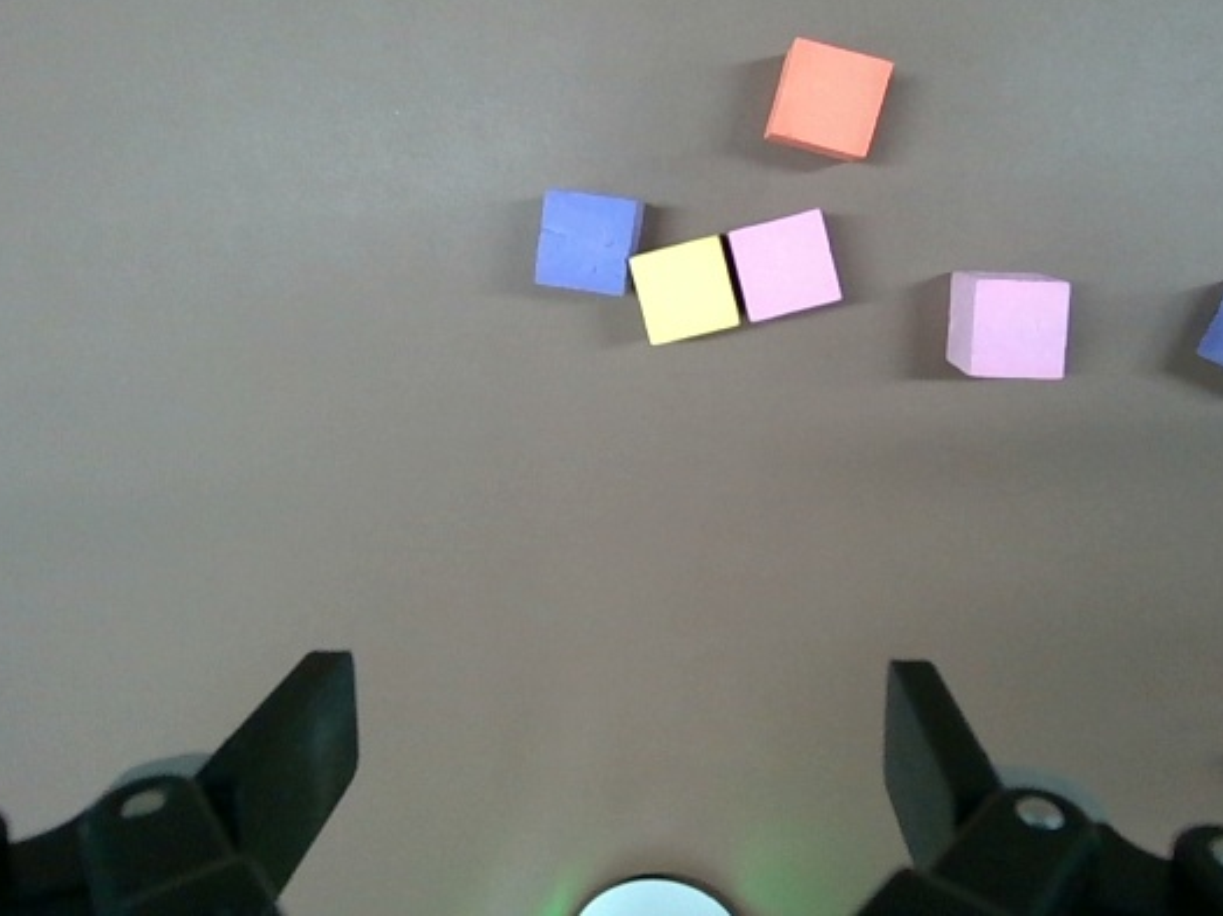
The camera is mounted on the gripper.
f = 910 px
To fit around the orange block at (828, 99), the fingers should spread 62mm.
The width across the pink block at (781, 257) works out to 59mm.
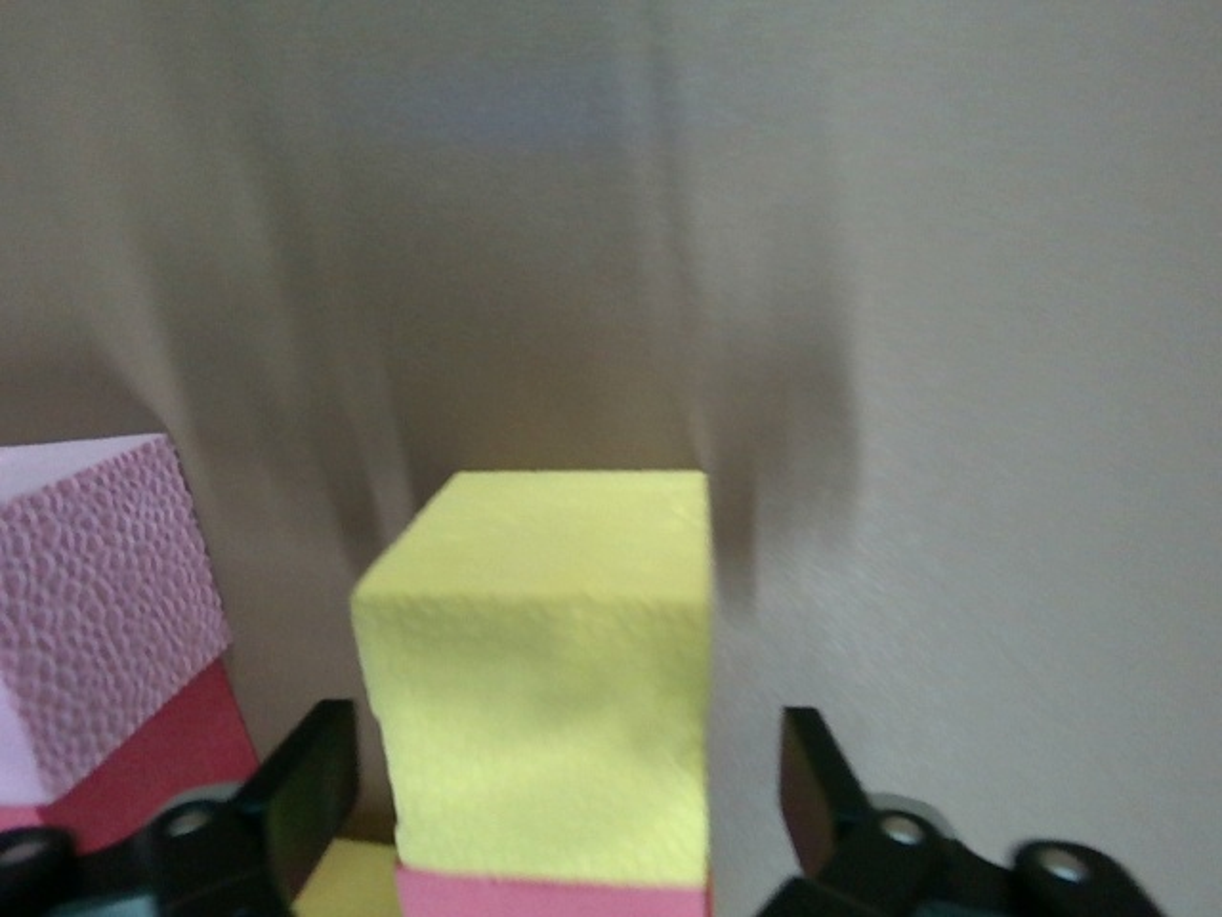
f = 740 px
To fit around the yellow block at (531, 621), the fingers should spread 55mm.
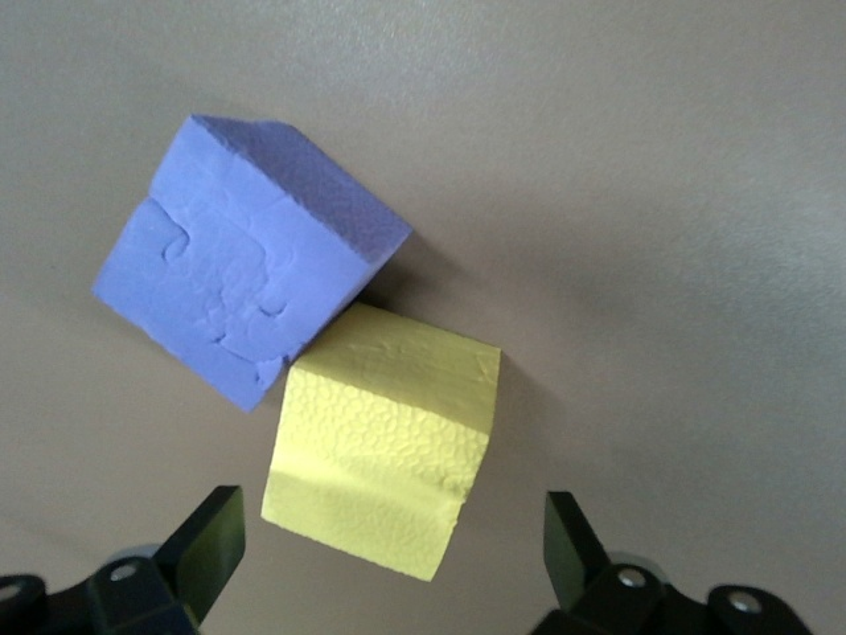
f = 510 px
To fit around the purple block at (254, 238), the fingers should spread 58mm.
